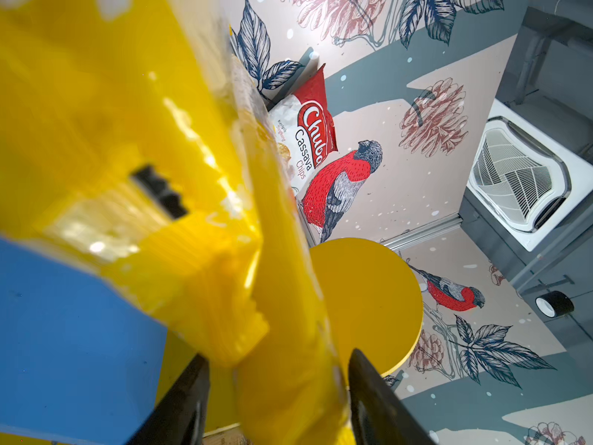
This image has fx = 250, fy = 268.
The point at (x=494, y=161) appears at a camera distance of 226.8 centimetres.
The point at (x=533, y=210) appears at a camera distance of 210.3 centimetres.
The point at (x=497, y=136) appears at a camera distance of 214.3 centimetres.
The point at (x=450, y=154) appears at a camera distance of 72.3 centimetres.
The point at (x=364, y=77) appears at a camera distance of 48.2 centimetres.
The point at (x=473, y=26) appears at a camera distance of 47.5 centimetres.
